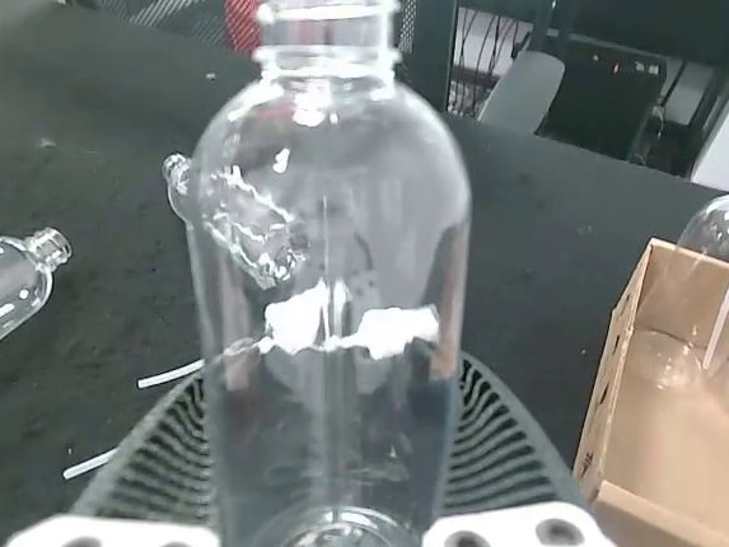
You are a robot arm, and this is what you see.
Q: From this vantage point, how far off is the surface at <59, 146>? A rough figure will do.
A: 37 centimetres.
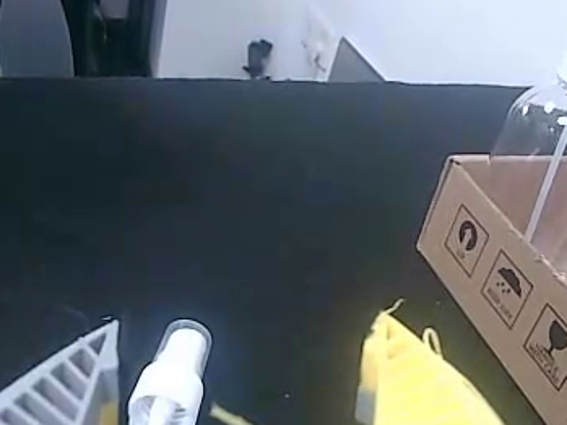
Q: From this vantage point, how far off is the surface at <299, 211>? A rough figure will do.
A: 38 centimetres.
